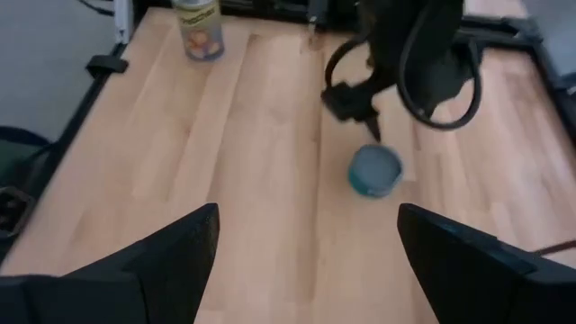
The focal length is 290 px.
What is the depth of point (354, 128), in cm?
43.8
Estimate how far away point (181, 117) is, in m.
0.426
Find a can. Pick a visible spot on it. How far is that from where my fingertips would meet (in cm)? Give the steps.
Where the fingertips would meet: at (315, 214), depth: about 10.9 cm
Can: at (196, 39), depth: about 45.1 cm
Ahead = object depth - fingertip depth = 45.1 - 10.9 = 34.2 cm
Right of the fingertips: about -15.0 cm
Down from the fingertips: about -21.2 cm
Straight-line distance = sqrt(ahead^2 + right^2 + down^2) = sqrt(34.2^2 + (-15.0)^2 + (-21.2)^2) = 42.9 cm
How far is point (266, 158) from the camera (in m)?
0.401
